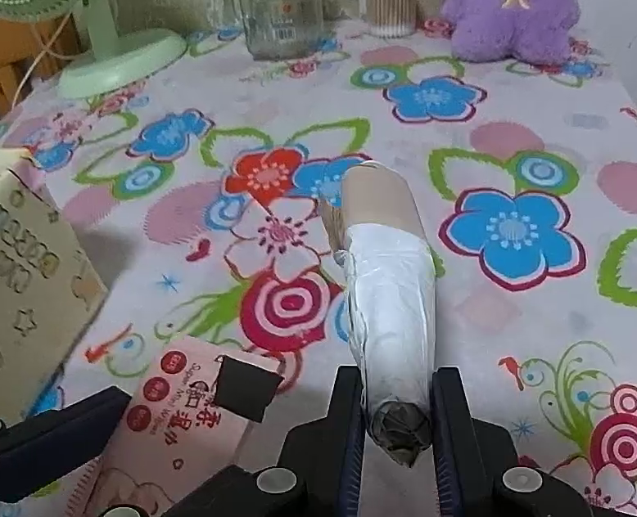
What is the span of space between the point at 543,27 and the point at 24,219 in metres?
0.445

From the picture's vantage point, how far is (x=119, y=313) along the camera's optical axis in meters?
0.260

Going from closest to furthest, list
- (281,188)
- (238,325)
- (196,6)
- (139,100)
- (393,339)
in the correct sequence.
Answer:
(393,339)
(238,325)
(281,188)
(139,100)
(196,6)

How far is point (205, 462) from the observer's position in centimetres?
12.9

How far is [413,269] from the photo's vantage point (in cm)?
13.5

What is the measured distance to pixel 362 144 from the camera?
348 mm

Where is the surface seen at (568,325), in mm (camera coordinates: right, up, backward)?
(115, -32, -212)

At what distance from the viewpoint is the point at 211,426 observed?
135 mm

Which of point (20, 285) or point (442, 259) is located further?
point (442, 259)

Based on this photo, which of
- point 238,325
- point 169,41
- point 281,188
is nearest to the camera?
point 238,325

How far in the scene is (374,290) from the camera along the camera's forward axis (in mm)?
127

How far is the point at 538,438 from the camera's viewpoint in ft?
0.575

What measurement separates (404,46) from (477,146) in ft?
0.703

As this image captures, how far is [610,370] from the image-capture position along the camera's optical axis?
0.623 ft

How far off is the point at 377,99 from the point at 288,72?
0.117 metres

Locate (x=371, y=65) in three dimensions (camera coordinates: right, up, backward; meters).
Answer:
(0.047, 0.184, -0.457)

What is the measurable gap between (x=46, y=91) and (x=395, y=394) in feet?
2.172

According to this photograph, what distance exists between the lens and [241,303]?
25.4cm

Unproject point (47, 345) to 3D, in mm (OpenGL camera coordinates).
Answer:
(-137, -43, -224)

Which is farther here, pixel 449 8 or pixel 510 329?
pixel 449 8

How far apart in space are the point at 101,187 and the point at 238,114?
0.131 meters

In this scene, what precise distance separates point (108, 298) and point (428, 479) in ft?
0.645

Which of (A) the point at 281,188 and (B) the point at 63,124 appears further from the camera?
(B) the point at 63,124
